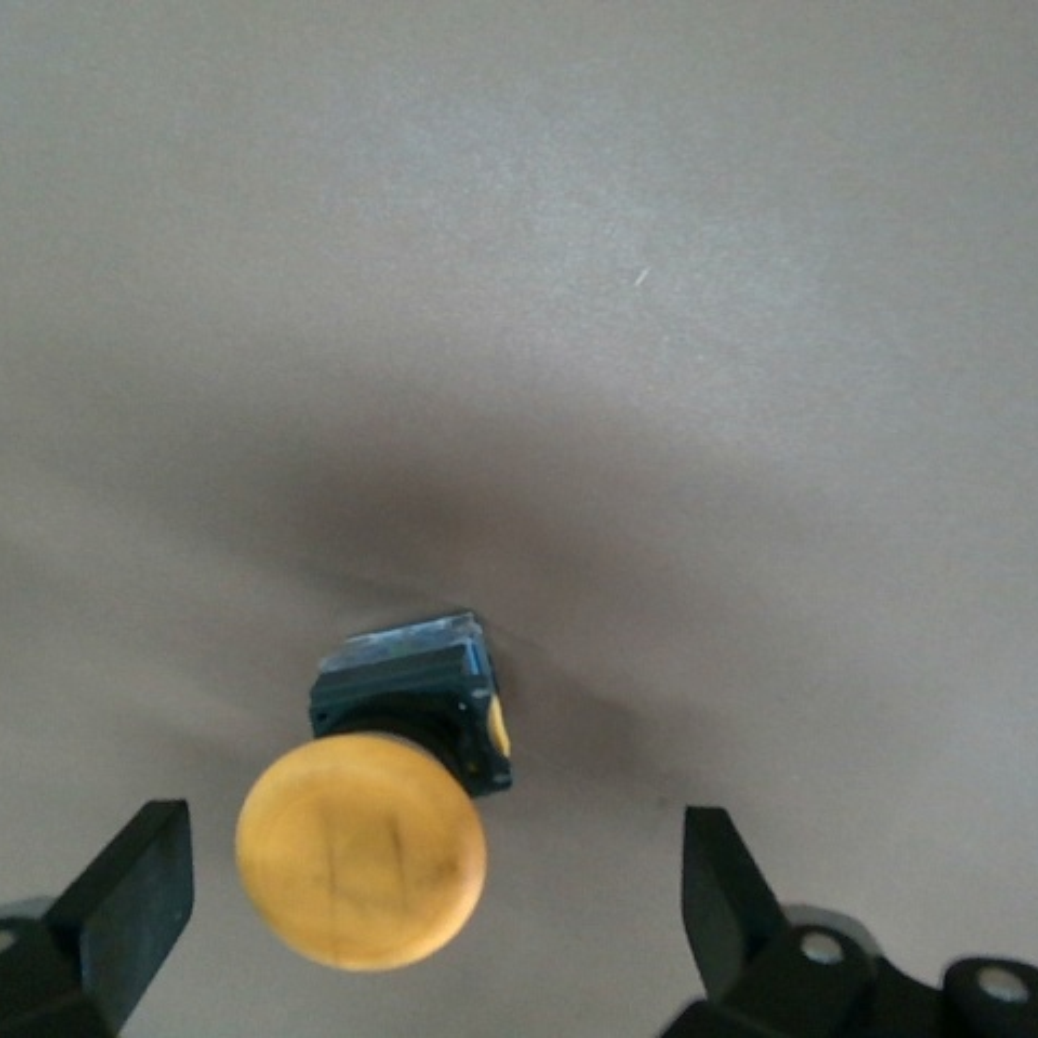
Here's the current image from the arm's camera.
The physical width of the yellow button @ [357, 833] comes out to 3.8 cm.
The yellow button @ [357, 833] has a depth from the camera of 12.6 cm.
